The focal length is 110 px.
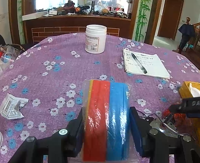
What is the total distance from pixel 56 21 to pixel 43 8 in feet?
1.394

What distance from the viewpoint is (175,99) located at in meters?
0.270

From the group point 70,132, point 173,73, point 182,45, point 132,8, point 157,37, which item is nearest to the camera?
point 70,132

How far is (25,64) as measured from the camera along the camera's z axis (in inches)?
13.92

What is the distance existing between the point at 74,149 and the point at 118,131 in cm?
4.3

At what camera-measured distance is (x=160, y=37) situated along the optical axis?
3986mm

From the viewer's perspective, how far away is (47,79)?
0.309 meters

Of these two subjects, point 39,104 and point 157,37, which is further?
point 157,37

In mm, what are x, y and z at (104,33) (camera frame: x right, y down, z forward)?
(16, -187, 421)

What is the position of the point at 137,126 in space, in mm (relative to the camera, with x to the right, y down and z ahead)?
(29, 36, 83)

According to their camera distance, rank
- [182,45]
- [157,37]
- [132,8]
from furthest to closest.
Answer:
[157,37], [182,45], [132,8]

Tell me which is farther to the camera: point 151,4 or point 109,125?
point 151,4

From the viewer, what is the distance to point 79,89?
0.286 m

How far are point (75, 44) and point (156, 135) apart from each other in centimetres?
50.7

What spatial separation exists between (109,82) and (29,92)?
24.4 centimetres

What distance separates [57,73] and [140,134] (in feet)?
1.029

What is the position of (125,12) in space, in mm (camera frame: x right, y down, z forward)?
(246, -708, 1000)

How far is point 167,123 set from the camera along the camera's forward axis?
14.3 centimetres

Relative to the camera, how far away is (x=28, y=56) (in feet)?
1.269

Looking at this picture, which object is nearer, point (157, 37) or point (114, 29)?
point (114, 29)

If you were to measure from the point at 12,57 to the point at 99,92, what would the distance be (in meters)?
1.032

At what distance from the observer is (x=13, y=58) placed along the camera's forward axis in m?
0.776

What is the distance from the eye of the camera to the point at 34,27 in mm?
1021
